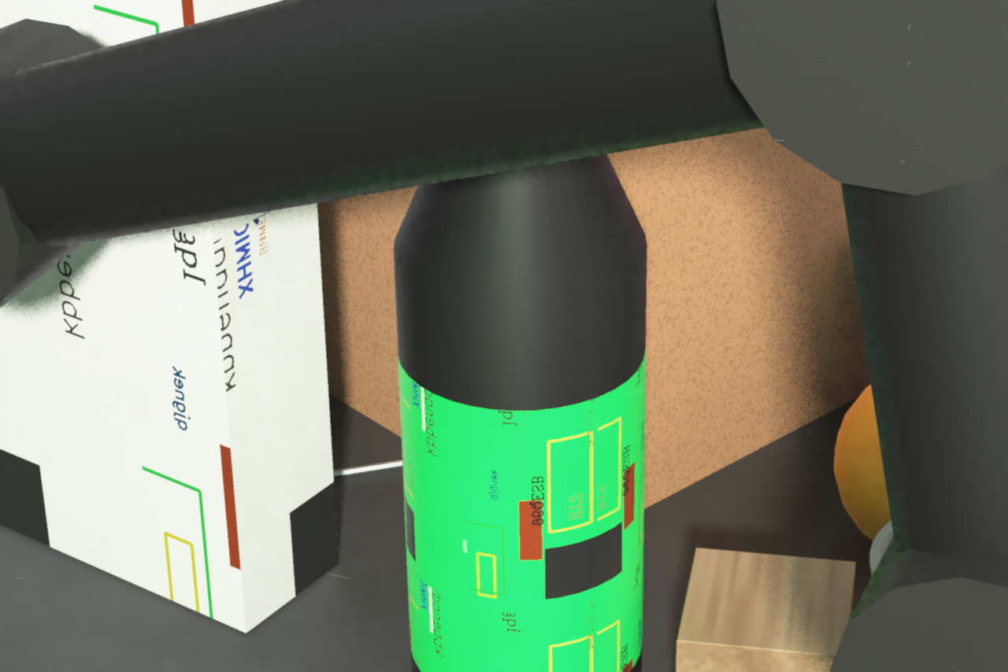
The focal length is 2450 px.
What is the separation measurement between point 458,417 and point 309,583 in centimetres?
19.7

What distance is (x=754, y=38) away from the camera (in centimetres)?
47.1

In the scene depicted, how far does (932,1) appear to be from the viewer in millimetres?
452

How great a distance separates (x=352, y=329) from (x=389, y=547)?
0.109 metres

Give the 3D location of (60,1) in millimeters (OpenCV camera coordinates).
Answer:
(-144, -109, 795)

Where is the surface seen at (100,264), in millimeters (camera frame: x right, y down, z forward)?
(-138, -24, 838)

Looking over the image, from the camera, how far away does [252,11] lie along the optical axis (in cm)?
62.6

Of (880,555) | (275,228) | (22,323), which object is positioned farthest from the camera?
(22,323)

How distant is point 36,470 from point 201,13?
0.739 ft

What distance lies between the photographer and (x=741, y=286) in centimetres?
93.4

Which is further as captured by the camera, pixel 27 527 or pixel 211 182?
pixel 27 527

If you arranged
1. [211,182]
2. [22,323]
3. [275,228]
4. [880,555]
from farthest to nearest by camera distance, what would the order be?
[22,323]
[275,228]
[880,555]
[211,182]

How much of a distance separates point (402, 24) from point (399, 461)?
0.425 m

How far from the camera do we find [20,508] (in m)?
0.927

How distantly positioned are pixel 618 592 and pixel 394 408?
9.56 inches

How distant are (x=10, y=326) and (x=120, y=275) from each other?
70 mm

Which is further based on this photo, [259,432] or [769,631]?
[259,432]

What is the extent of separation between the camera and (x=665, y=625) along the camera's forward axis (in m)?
0.877

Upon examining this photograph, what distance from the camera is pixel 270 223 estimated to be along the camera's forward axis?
821mm

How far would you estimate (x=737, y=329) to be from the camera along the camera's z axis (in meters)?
0.942

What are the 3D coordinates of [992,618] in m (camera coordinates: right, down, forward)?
(0.102, 0.059, 0.510)

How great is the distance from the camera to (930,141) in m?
0.465

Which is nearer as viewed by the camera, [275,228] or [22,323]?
[275,228]
